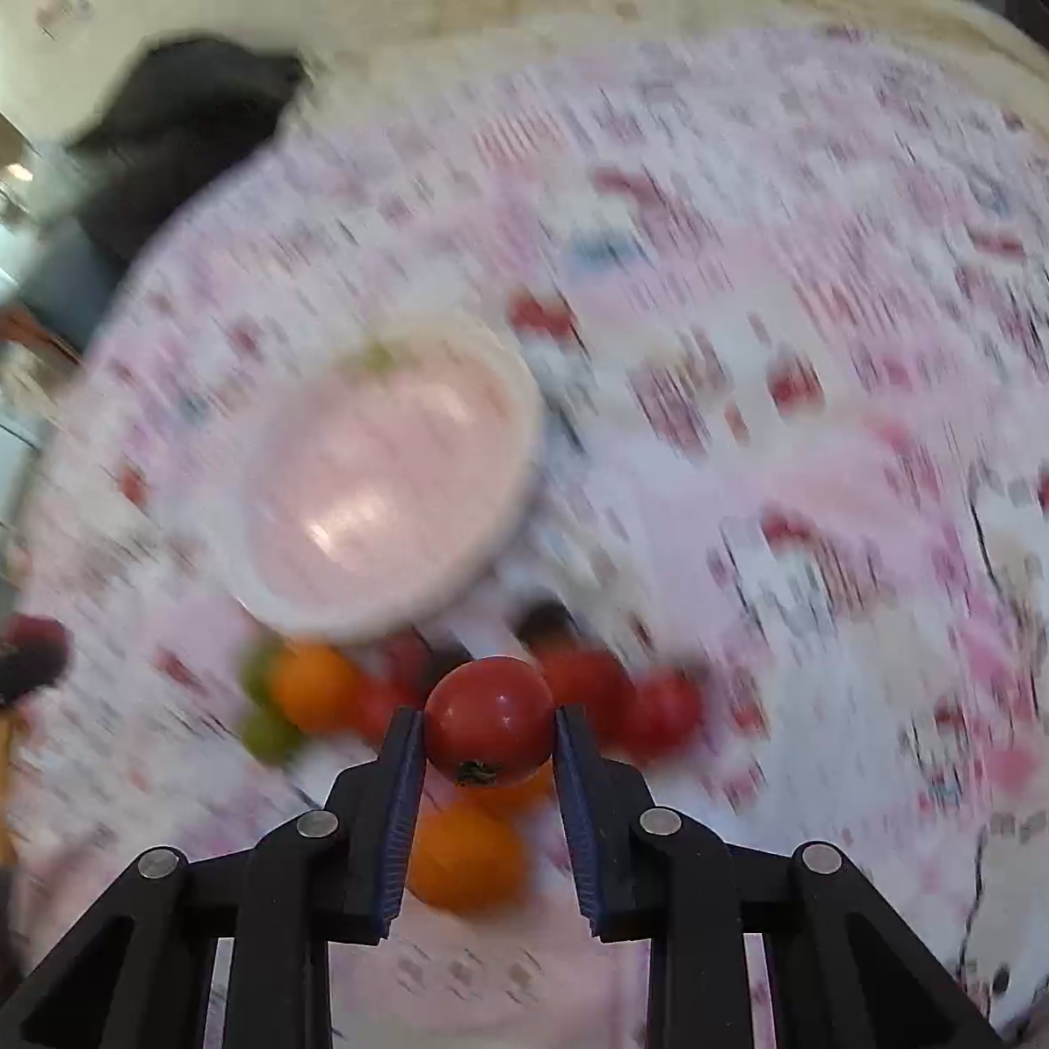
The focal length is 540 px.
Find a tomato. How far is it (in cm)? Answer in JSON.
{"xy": [488, 731], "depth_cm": 10.6}
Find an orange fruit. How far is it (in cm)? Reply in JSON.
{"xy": [468, 862], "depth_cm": 16.6}
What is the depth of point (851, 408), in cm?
19.5
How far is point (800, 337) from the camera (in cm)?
21.2
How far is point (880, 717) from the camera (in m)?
0.152
